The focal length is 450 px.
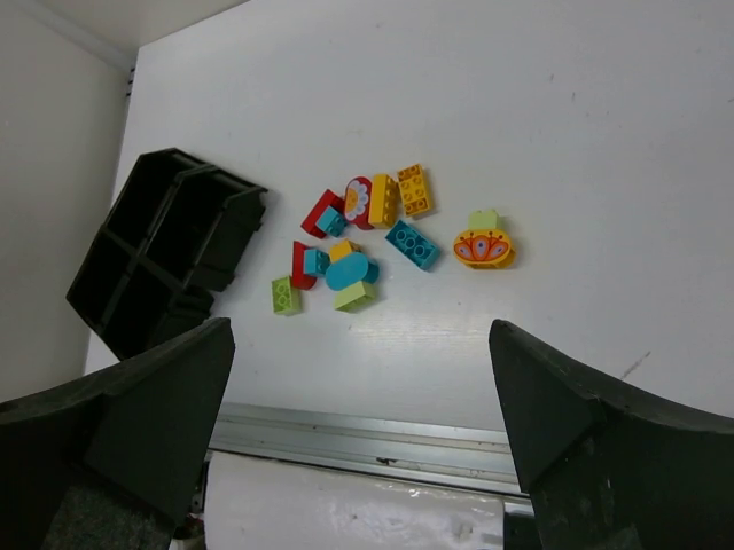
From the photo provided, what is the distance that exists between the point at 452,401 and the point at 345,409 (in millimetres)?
139

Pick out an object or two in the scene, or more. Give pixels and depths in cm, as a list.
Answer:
- legos (346, 270): 55.8 cm

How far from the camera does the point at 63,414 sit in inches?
2.81

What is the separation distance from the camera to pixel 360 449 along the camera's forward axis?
21.67 inches

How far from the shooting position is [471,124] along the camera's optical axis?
1.818 ft

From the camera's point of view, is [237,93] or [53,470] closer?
[53,470]

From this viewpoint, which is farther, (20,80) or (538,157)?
(20,80)

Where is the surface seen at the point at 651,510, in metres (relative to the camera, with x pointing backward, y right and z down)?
(-0.063, 0.039, 0.034)

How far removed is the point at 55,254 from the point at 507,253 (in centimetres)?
82.0

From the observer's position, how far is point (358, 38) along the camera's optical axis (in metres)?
0.67

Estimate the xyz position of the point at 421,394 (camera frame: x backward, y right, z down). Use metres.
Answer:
(-0.520, 0.051, 0.142)

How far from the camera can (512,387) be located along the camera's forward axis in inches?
4.92

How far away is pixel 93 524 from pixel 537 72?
0.58 m

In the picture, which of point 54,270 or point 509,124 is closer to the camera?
point 509,124

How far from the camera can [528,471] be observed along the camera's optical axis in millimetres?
114

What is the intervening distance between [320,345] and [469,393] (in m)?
0.20

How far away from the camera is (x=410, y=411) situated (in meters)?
0.52

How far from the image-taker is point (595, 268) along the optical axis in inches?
18.10
